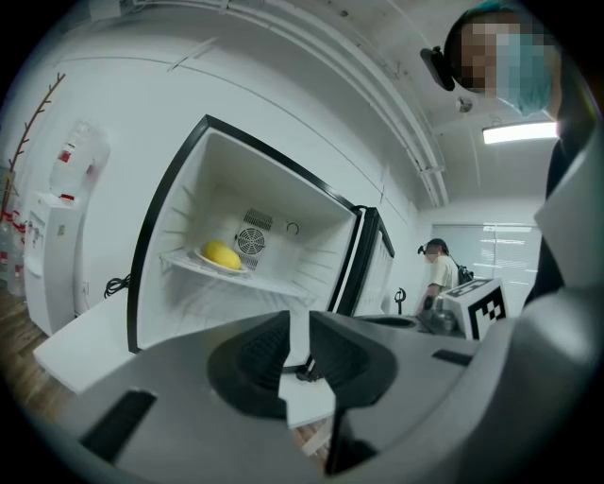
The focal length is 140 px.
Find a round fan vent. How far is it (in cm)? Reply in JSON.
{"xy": [250, 241], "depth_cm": 42.9}
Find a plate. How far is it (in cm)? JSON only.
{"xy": [219, 267], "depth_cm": 25.2}
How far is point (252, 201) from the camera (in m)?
0.428
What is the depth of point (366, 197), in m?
1.410
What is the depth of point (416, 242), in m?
2.156
